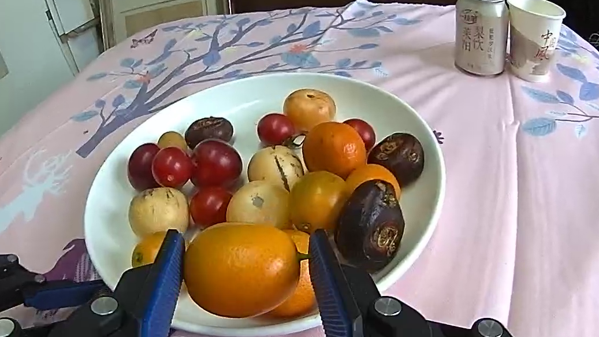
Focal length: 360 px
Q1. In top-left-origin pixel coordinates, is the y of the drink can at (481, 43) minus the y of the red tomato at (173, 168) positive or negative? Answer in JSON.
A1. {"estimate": "negative"}

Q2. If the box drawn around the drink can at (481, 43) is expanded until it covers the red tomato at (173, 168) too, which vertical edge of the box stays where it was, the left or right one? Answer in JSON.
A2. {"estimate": "right"}

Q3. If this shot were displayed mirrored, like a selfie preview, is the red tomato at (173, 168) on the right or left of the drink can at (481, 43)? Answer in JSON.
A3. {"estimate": "right"}

